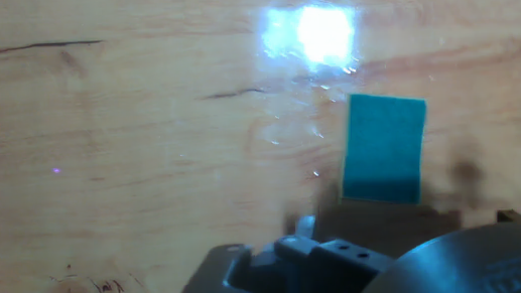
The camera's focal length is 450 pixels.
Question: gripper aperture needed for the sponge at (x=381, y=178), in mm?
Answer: About 69 mm

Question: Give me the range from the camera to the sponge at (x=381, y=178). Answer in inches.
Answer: About 17 in

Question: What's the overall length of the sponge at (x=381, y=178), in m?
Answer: About 0.10 m

